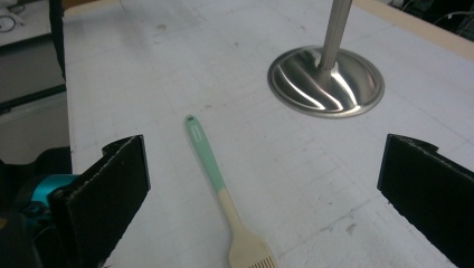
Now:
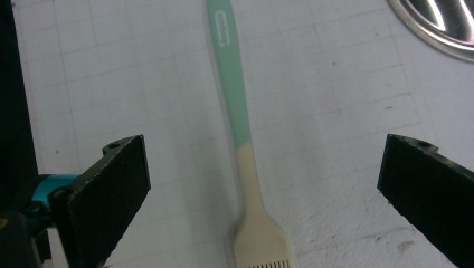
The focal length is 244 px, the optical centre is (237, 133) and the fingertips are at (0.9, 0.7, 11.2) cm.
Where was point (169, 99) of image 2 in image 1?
[170, 178]
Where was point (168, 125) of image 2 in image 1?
[171, 193]
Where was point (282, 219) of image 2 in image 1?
[260, 233]
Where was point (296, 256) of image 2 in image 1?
[278, 258]
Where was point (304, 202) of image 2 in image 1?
[272, 218]
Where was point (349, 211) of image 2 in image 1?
[304, 215]
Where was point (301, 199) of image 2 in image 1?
[269, 216]
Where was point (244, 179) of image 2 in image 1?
[226, 213]
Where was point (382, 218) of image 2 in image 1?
[328, 213]
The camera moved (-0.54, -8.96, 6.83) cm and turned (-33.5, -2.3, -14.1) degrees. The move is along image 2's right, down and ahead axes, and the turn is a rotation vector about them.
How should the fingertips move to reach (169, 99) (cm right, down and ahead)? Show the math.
Same point in image 1: (170, 178)
Lens distortion: small
With the camera's turn undone = (170, 178) rotated by (33.5, 2.3, 14.1) degrees = (184, 12)
Parallax in y = 12 - 99 = -87 px
Pixels from centre = 12 - 133 = -121 px
Depth = (focal length · move down - pixels from centre · move ahead) / parallax = (244 · (-8.96) - (-121) · 6.83) / (-87) = (-2186.24 - (-826.43)) / (-87) = -1359.81 / (-87) = 15.6 cm
Right of the camera = (x - centre x) · depth / focal length = (169 - 237) · 15.6 / 244 = -4.3 cm
Down from the camera = (y - centre y) · depth / focal length = (99 - 133) · 15.6 / 244 = -2.2 cm
Offset = (right, down, depth) - fingertips = (-4.3, -2.2, 15.6) - (0.9, 0.7, 11.2) = (-5.2, -2.9, 4.4) cm
If I closed now, would that point be between the fingertips? no
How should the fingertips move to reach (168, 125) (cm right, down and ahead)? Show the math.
Same point in image 1: (171, 193)
Lens distortion: small
With the camera's turn undone = (171, 193) rotated by (33.5, 2.3, 14.1) degrees = (184, 29)
Parallax in y = 29 - 125 = -96 px
Pixels from centre = 29 - 133 = -104 px
Depth = (focal length · move down - pixels from centre · move ahead) / parallax = (244 · (-8.96) - (-104) · 6.83) / (-96) = (-2186.24 - (-710.32)) / (-96) = -1475.92 / (-96) = 15.4 cm
Right of the camera = (x - centre x) · depth / focal length = (168 - 237) · 15.4 / 244 = -4.4 cm
Down from the camera = (y - centre y) · depth / focal length = (125 - 133) · 15.4 / 244 = -0.5 cm
Offset = (right, down, depth) - fingertips = (-4.4, -0.5, 15.4) - (0.9, 0.7, 11.2) = (-5.3, -1.2, 4.2) cm
If I closed now, would that point be between the fingertips? no
